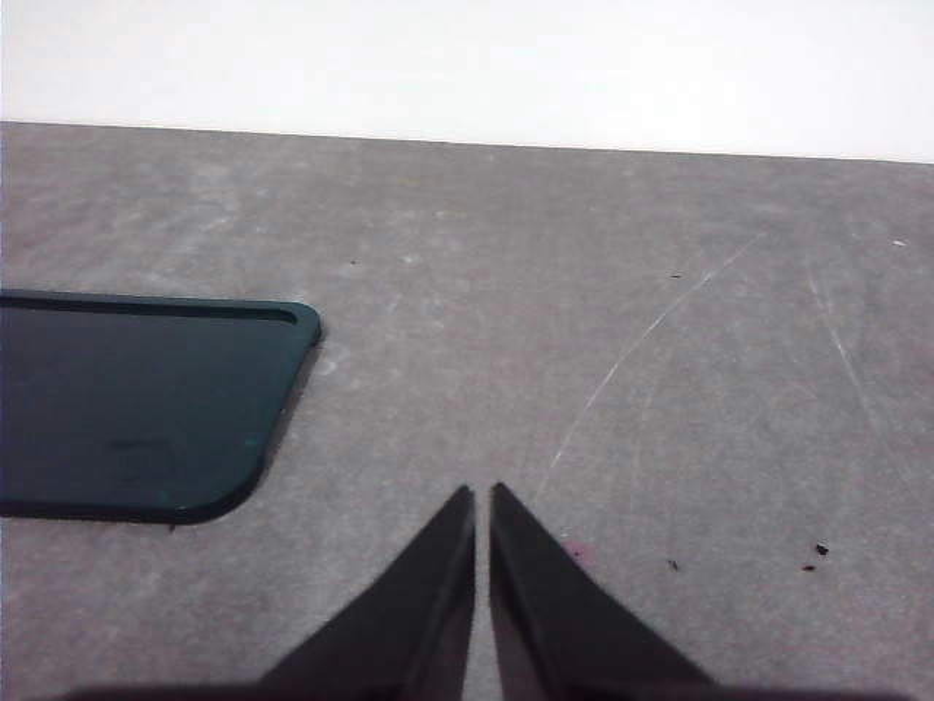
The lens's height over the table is 0.21 m.
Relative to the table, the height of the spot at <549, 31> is 0.11 m.
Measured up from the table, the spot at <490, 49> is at 0.09 m.
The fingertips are 0.11 m off the table.
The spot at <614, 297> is 0.00 m above the table.
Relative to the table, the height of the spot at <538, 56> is 0.09 m.
